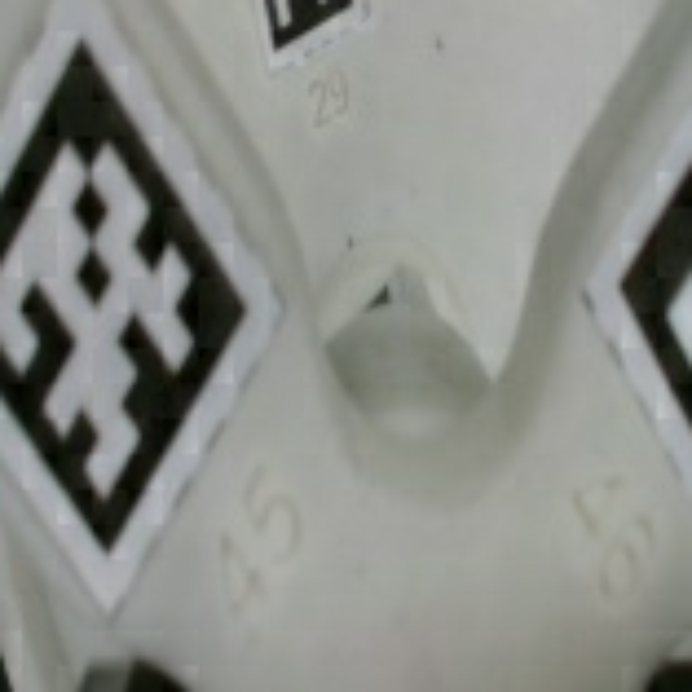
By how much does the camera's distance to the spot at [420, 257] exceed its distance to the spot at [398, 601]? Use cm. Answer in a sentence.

The range offset of the spot at [420, 257] beyond the spot at [398, 601] is 11.4 centimetres.

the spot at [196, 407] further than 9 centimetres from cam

no

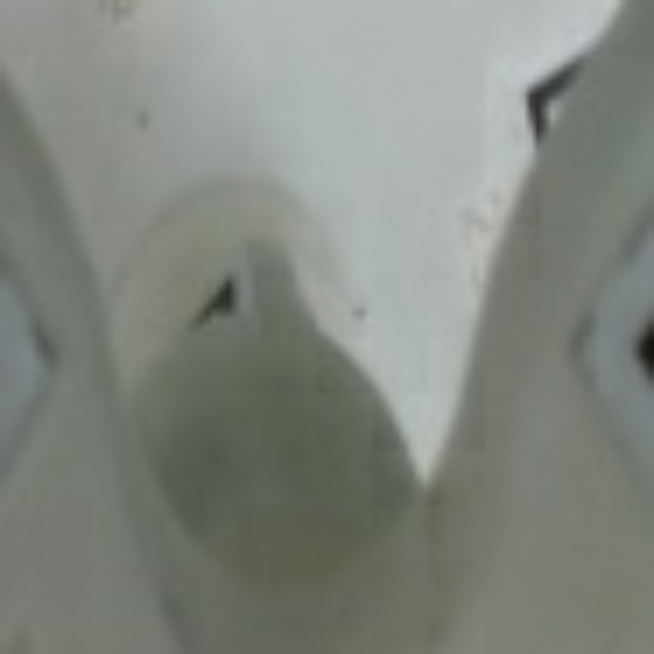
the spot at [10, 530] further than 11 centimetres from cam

no

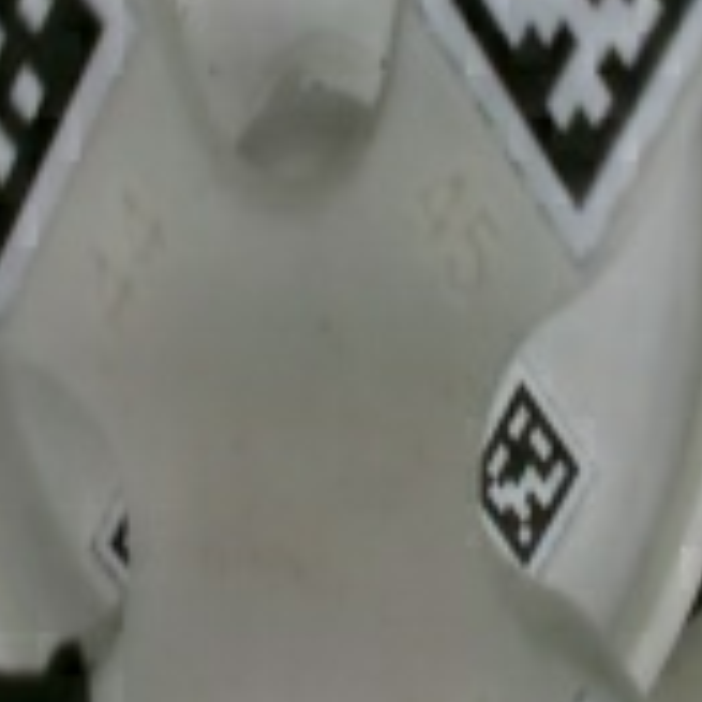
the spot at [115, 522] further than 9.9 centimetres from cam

yes

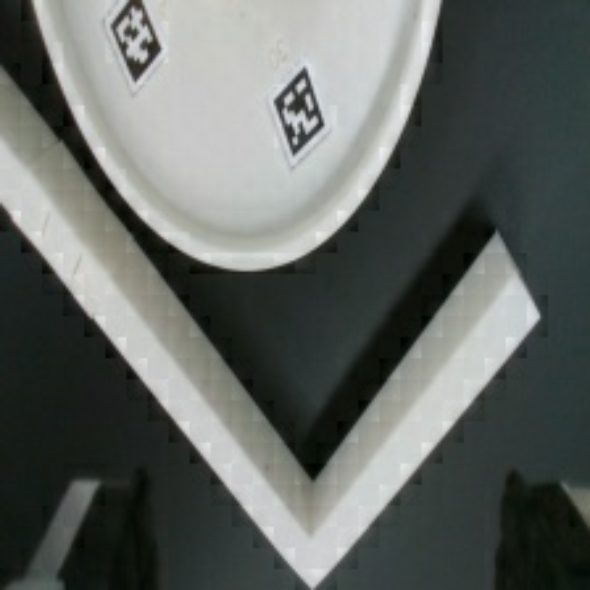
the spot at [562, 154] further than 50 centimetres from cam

no

